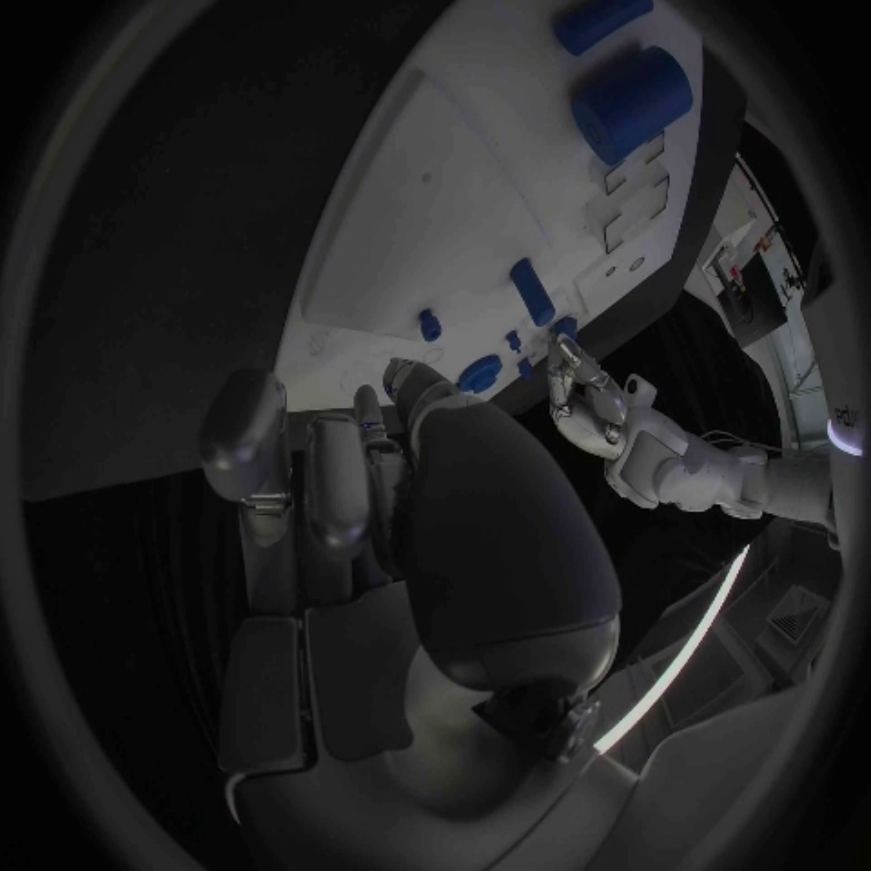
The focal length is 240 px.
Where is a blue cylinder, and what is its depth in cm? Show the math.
Pixel: (534, 294)
Edges: (518, 264), (548, 322)
Size in the image = sqrt((548 - 518)^2 + (322 - 264)^2) = 65 px
Real size: about 4.0 cm
Depth = focal length * real size / size in the image = 240 * 4.0 / 65 = 14.8 cm
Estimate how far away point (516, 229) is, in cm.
12.9
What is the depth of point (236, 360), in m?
0.15
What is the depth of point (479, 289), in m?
0.16
